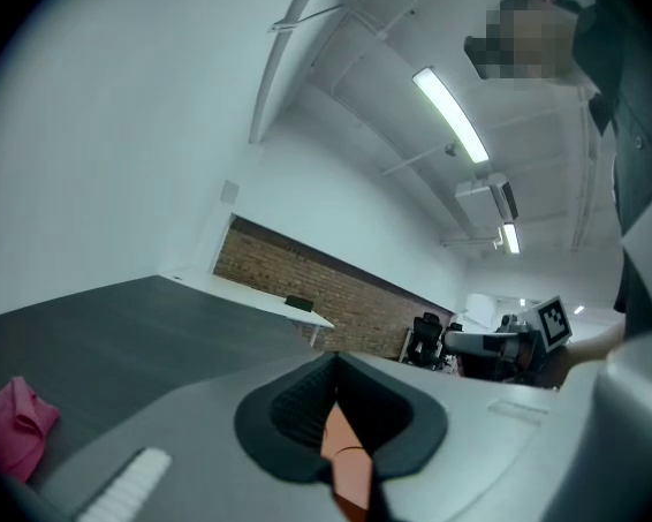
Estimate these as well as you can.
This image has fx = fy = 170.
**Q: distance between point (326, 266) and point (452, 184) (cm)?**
240.7

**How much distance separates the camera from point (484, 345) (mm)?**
153

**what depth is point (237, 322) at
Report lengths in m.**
0.649

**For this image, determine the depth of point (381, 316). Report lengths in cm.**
267.4

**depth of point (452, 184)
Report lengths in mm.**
2296

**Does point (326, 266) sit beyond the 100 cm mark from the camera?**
yes

